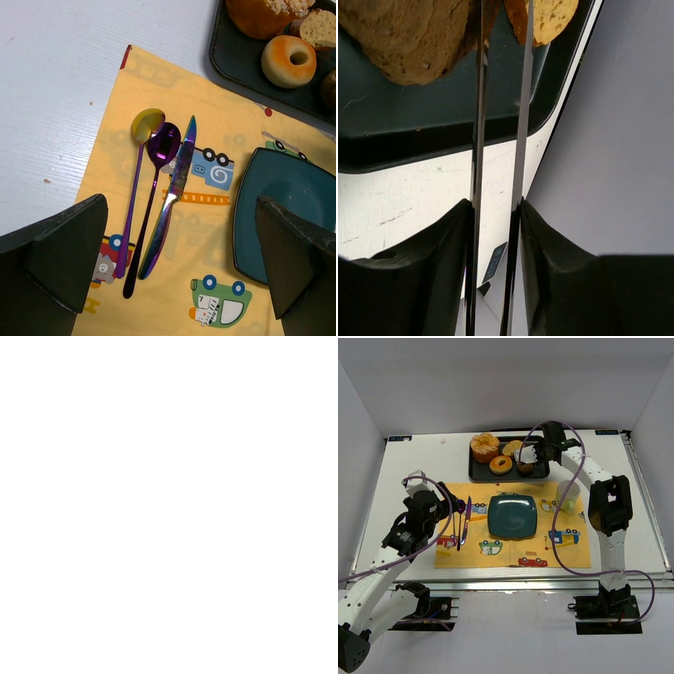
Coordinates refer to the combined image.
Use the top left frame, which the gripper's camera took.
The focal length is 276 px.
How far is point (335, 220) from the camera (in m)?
0.415
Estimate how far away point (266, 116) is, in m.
0.423
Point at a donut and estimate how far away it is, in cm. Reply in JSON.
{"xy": [288, 61], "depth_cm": 41.2}
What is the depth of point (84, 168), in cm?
31.5
